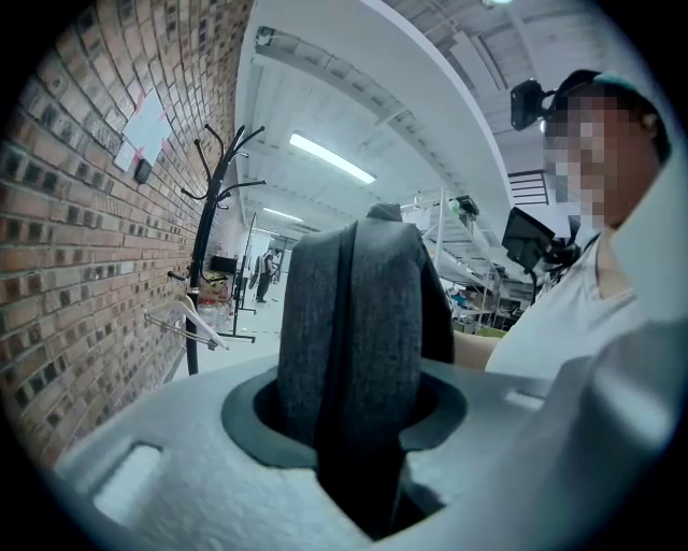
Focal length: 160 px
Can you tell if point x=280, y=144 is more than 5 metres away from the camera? No
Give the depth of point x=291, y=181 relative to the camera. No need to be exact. Its depth is about 3.2 metres.
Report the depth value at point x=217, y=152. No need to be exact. 1.1 metres, roughly.
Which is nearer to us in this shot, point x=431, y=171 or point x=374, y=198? Point x=431, y=171 is closest.
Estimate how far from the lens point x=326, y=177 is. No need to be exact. About 2.9 metres from the camera.
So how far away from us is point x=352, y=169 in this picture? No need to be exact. 1.9 metres or so.
